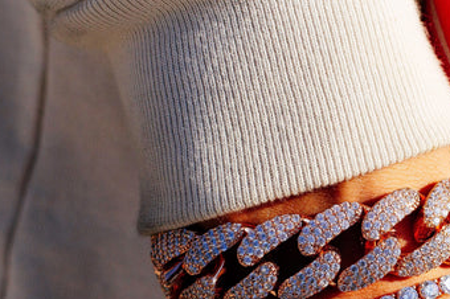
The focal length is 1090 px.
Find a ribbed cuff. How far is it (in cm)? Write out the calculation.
Location: (273, 64)
Opposite edges: (126, 107), (416, 20)
Apparent size = √((416 - 126)² + (107 - 20)²) = 303 px
Physical size ≈ 6.6 cm
Depth = focal length × physical size / apparent size = 1090 × 6.6 / 303 = 23.7 cm
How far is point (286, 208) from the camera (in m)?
0.242
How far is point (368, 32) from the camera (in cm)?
24.0
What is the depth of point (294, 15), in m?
0.237
